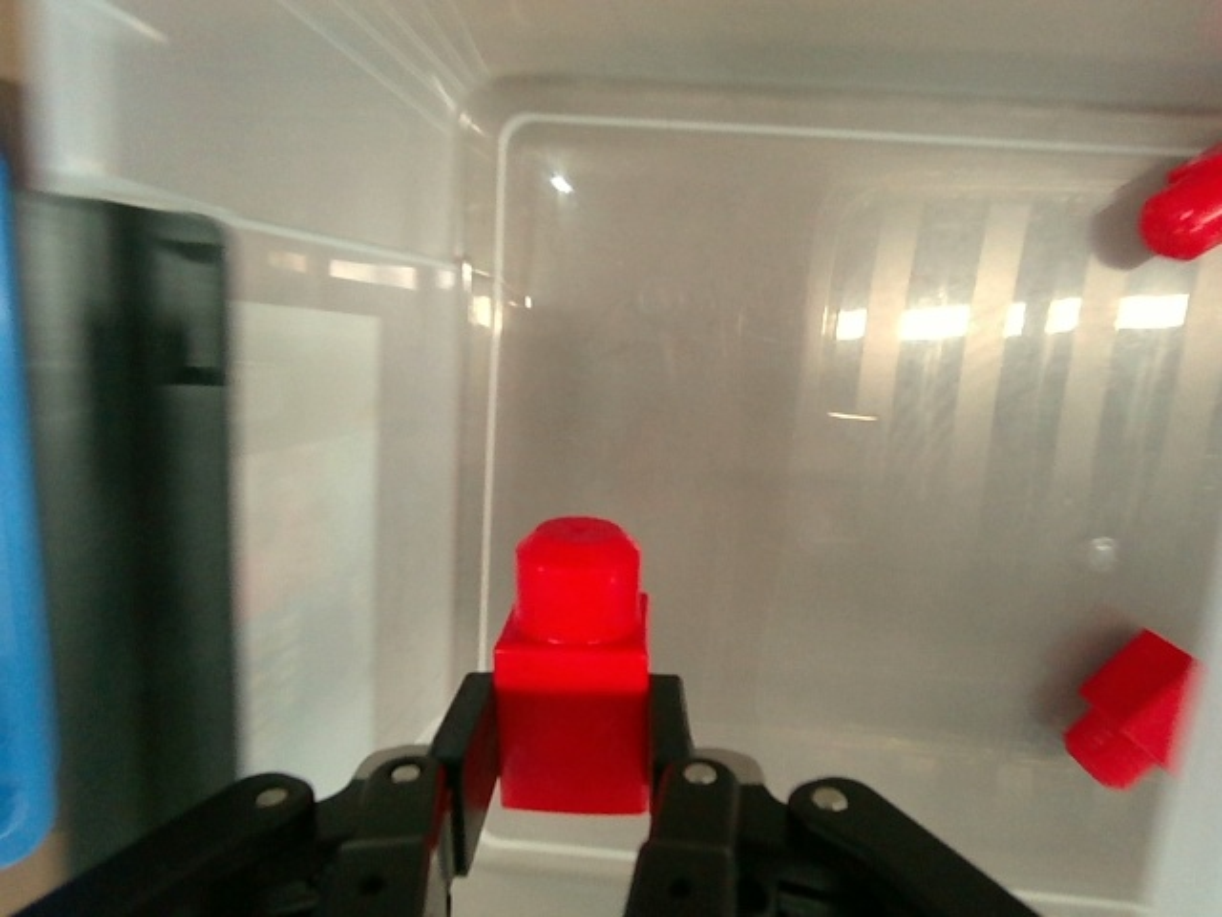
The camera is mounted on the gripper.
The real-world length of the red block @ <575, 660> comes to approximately 0.061 m.
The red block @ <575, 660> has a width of 0.031 m.
